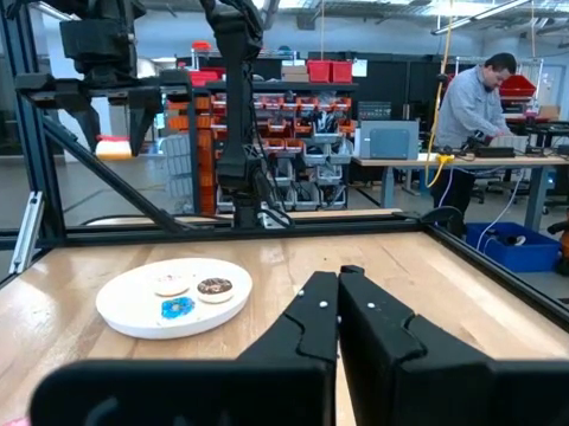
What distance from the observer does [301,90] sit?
7.827 feet

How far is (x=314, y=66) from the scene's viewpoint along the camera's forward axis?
2.385 metres

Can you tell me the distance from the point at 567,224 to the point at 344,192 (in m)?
1.352

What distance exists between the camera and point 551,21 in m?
4.628

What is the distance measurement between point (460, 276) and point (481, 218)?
114.60 inches

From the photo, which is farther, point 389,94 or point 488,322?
point 389,94

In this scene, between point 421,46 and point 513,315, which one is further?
point 421,46

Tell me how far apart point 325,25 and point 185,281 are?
4.856 meters

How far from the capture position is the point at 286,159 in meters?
2.351

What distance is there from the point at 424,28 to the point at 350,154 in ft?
11.273

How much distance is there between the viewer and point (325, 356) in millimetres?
58

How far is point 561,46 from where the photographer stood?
15.122ft

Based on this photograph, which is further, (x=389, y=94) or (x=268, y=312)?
(x=389, y=94)

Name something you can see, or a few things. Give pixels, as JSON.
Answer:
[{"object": "person", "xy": [474, 107]}]

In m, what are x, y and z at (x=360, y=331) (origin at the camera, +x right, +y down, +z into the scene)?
(0.015, 0.024, 0.076)

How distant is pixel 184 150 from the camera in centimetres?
275.4

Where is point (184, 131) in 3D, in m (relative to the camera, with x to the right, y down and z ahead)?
(-0.705, -0.574, 2.730)

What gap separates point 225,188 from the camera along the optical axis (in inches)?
29.77
